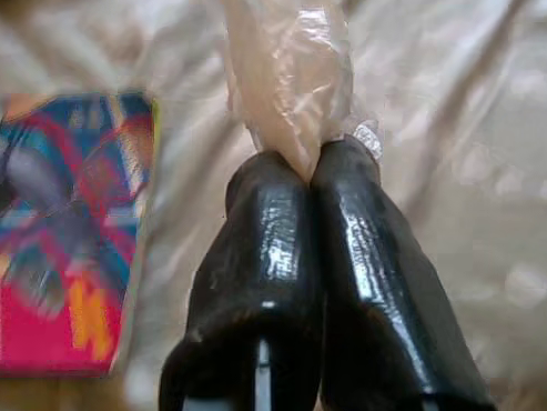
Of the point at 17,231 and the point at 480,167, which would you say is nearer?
the point at 17,231

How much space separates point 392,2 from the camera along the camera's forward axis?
332 mm

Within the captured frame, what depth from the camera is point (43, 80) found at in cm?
28.0

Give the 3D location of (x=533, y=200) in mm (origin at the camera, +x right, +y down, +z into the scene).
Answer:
(153, -3, 253)

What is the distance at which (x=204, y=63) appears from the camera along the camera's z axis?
11.58 inches

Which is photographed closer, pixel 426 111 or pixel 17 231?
pixel 17 231

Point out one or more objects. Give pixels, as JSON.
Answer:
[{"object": "clear plastic wrapper", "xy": [279, 57]}]

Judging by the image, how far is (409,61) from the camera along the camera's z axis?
0.304 m

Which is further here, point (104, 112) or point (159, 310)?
point (104, 112)

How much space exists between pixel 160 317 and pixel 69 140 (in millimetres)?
107

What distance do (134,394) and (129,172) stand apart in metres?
0.107

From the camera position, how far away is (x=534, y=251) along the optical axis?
0.239 m

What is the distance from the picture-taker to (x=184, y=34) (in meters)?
0.304

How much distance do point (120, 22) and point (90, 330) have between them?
210 millimetres

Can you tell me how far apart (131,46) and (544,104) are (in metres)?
0.278

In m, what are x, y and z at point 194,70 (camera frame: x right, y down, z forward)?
(-0.051, -0.088, 0.291)

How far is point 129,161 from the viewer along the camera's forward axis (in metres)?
0.237

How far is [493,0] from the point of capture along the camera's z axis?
334 millimetres
